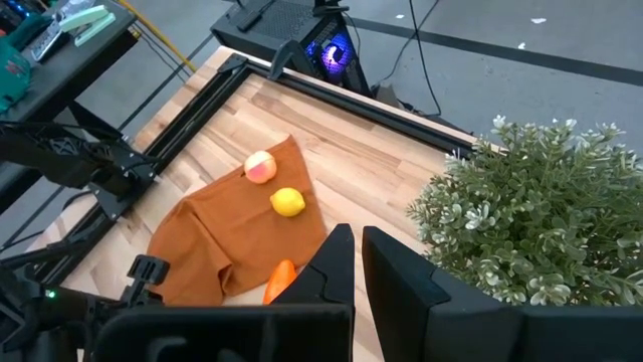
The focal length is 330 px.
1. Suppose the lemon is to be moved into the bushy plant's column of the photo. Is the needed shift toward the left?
No
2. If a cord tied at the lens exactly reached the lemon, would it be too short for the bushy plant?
No
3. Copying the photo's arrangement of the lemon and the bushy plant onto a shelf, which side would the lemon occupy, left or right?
Left
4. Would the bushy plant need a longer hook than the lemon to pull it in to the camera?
No
